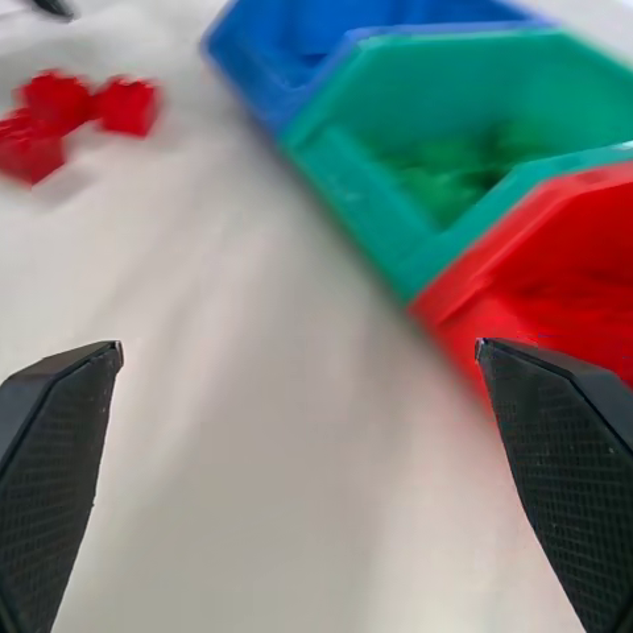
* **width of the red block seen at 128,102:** 1.4 in.
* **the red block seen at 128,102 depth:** 11.6 in.
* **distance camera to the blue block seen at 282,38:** 13.6 in.
